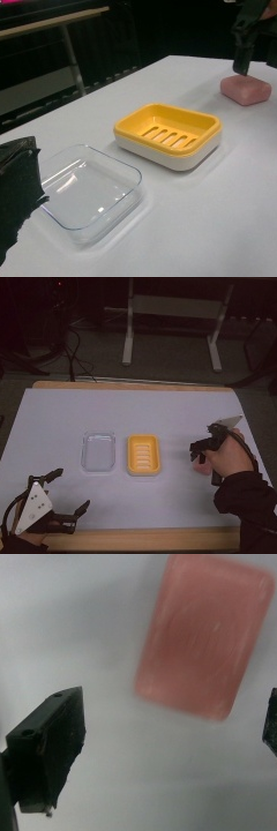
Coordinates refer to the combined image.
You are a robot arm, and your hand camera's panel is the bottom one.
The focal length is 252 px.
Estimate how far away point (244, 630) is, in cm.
11.6
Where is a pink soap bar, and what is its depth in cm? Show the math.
Position in the image: (204, 636)
Opposite edges: (152, 620), (253, 648)
Size in pixels = √((253 − 152)² + (648 − 620)²) = 105 px
Physical size ≈ 5.0 cm
Depth = focal length × physical size / size in pixels = 252 × 5.0 / 105 = 12.0 cm
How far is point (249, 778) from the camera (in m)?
0.161
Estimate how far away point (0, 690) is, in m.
0.170
